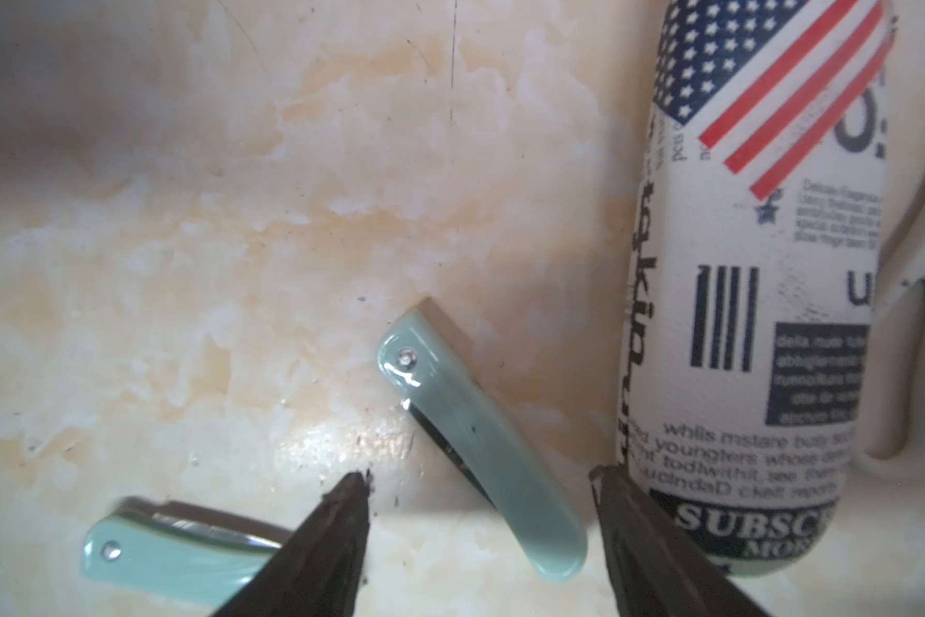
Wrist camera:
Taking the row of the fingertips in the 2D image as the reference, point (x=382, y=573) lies below it.
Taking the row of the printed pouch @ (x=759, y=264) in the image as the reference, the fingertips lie below it.
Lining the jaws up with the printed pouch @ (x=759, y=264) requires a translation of 7 centimeters to the right and 6 centimeters up.
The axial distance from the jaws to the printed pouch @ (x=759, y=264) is 2 centimeters.
